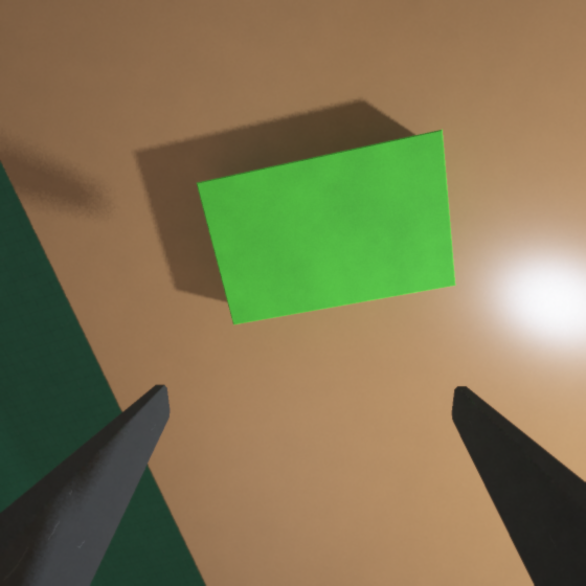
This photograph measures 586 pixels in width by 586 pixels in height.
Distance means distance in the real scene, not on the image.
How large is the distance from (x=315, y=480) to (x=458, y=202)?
25.2 cm

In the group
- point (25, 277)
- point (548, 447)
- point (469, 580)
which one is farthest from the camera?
point (25, 277)

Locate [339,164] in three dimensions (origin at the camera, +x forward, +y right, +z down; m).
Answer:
(0.208, 0.026, -0.073)

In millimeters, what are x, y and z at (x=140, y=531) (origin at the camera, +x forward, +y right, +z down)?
(1173, -487, 761)

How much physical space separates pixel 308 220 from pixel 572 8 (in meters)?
0.20

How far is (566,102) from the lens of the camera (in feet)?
0.75

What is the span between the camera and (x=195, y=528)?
0.34 meters

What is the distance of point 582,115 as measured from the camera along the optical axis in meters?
0.23

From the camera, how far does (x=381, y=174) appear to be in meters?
0.21

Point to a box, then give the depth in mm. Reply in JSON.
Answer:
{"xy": [333, 228], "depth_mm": 218}

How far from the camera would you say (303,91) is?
23.3cm

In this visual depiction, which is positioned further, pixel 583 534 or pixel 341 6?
pixel 341 6

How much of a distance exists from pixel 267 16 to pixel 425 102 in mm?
110

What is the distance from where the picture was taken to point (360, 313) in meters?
0.27

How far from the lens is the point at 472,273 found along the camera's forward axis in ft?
0.86

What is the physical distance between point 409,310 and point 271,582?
29.7 centimetres

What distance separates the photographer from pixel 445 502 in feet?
1.04

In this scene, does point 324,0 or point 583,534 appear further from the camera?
point 324,0
